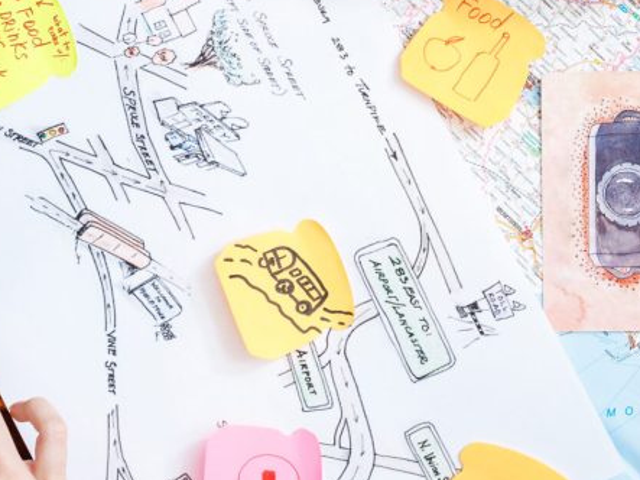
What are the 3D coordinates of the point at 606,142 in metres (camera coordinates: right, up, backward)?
(0.24, 0.08, -0.88)

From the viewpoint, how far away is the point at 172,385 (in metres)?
0.90

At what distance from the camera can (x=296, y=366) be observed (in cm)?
89

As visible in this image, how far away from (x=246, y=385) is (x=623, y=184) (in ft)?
1.16

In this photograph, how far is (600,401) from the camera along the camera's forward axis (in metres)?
0.88

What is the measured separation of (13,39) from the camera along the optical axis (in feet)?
3.01

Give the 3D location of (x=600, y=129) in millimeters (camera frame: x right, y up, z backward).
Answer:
(234, 92, -885)

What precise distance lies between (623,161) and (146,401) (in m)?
0.44

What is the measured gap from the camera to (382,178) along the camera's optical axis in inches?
35.1

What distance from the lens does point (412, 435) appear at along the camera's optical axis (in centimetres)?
88

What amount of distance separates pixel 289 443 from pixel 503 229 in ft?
0.82

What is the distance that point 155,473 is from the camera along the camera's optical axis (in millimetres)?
903

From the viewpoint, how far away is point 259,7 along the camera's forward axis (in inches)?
35.8

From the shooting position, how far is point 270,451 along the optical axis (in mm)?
891

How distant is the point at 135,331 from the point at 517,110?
0.37 meters

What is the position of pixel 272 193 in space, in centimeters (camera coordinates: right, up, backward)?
(-4, 4, -90)

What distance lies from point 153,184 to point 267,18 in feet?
0.55

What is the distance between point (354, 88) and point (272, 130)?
77 millimetres
